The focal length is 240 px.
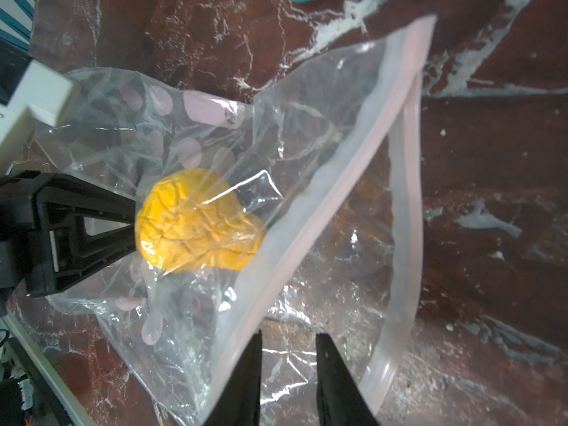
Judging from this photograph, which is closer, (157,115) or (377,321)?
(377,321)

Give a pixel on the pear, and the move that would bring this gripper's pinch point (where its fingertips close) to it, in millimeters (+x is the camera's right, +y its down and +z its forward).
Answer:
[196,221], offset (-54, -45, 47)

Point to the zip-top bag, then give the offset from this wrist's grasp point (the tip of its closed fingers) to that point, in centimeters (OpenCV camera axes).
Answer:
[303,121], offset (1.2, -10.9, 7.0)

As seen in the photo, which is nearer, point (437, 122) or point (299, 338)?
point (437, 122)

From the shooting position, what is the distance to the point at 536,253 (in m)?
0.110

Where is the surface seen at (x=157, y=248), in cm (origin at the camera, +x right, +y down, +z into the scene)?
(-7.5, 2.0, 14.3)

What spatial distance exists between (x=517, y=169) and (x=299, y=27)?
156 mm

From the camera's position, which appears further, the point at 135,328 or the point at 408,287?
the point at 135,328

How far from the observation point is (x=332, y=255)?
0.510 feet

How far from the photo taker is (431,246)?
0.426 ft

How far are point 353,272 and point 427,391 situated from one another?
0.068m

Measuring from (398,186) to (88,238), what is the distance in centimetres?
21.6

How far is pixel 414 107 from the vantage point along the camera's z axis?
0.444 ft

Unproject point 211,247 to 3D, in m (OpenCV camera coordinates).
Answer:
(-0.044, 0.019, 0.145)

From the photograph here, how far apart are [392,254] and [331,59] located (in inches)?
4.85

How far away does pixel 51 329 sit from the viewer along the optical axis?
1.102 feet

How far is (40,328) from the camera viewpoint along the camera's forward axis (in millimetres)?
352

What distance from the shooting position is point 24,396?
32.6 centimetres

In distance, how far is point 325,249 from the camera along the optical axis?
158mm
